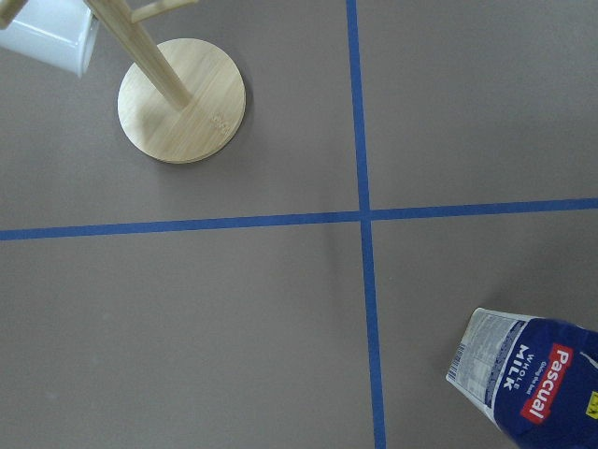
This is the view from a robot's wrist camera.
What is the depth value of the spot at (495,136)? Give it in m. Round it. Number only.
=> 0.41
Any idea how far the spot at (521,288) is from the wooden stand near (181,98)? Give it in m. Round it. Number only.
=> 0.36
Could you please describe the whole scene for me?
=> The photo looks down on a grey surface divided by blue lines that cross near the middle. At the upper left there is a wooden stand with a round base and pegs, with a white cup-like object beside it at the edge of the view. At the lower right lies a blue and white Pascual whole milk container, partly cut off by the edge of the photo.
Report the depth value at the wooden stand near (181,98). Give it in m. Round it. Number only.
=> 0.41
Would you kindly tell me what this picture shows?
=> It shows a grey surface with crossing blue lines, a wooden stand with a white cup-like object at the upper left, and a Pascual whole milk container at the lower right.
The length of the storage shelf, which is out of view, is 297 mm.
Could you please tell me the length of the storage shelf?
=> The storage shelf is 297 mm long.
